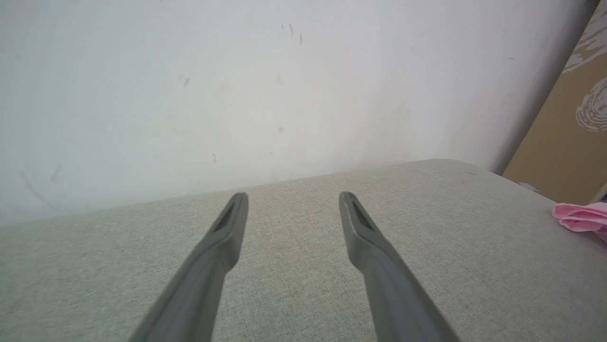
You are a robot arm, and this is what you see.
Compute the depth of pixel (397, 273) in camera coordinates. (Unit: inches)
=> The depth is 2.5 inches.
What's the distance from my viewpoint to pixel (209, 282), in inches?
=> About 2.7 inches.
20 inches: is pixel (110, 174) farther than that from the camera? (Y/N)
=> N
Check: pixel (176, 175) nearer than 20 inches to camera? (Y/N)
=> Y
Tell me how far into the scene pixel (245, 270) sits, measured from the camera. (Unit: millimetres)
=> It's roughly 198 millimetres from the lens.
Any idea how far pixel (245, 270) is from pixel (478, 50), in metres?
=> ~0.714 metres
